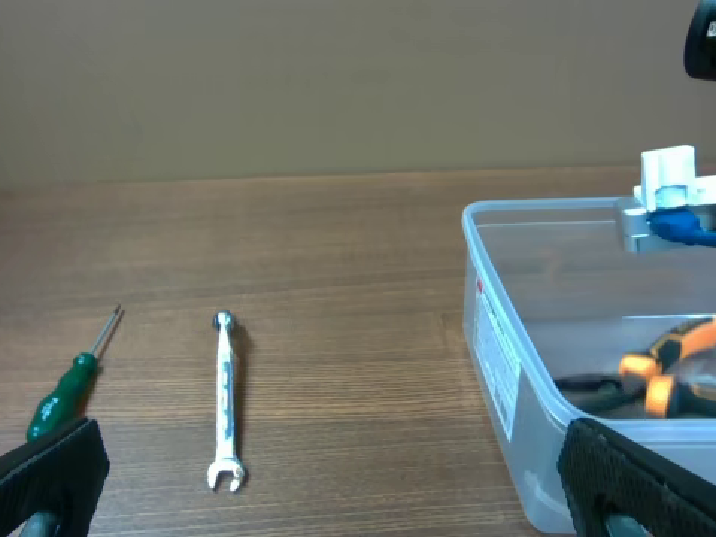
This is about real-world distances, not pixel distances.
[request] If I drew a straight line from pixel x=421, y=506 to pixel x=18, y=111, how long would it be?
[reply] 24.0 inches.
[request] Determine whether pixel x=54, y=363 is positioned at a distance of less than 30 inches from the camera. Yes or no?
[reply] Yes.
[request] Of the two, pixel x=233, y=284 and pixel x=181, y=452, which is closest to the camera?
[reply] Pixel x=181, y=452.
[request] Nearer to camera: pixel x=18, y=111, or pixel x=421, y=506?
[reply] Pixel x=421, y=506.
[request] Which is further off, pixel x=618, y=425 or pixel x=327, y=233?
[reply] Pixel x=327, y=233.
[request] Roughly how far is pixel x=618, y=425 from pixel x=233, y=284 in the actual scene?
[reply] 12.4 inches.
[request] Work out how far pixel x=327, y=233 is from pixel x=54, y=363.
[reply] 10.4 inches.
